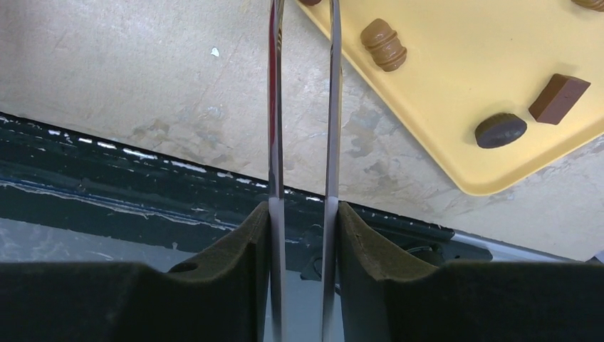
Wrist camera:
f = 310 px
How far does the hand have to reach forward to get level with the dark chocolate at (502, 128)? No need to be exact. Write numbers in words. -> Ten centimetres.
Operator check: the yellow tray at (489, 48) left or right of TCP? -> Right.
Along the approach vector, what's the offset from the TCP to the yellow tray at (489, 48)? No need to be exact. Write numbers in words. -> Twelve centimetres.
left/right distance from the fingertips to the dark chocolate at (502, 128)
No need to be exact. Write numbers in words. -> Fifteen centimetres to the right.
